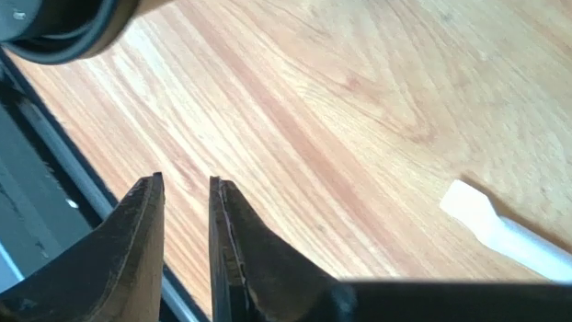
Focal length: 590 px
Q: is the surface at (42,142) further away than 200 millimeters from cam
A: yes
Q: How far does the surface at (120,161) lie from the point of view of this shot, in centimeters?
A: 30.5 centimeters, roughly.
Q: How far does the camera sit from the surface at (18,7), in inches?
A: Around 5.0 inches.
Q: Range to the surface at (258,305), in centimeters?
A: Estimated at 7.1 centimeters.
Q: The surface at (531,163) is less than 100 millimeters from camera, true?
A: no
